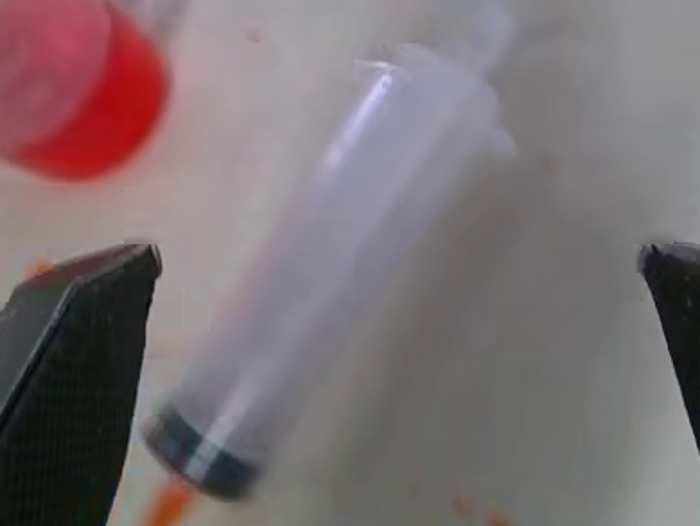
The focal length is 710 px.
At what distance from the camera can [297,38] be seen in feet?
0.754

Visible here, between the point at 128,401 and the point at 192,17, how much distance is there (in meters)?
0.195

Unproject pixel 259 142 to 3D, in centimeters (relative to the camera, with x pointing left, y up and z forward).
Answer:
(2.9, 3.9, 22.5)

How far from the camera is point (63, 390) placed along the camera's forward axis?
70 mm

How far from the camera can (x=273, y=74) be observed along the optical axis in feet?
0.755

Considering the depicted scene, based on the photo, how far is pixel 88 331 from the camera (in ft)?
0.248

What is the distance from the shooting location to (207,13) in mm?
248

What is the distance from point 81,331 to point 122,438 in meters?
0.018

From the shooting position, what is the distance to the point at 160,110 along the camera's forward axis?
0.247 metres

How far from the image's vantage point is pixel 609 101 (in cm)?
19.5

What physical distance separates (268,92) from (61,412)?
0.572 ft

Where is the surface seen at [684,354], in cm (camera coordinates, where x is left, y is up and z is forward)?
(-4.3, -1.2, 9.3)

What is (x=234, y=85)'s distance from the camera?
0.236 metres

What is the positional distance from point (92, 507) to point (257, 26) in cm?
19.4

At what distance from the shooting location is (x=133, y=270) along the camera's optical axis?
0.091 meters

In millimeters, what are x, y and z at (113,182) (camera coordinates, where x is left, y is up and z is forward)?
(82, 28, 246)
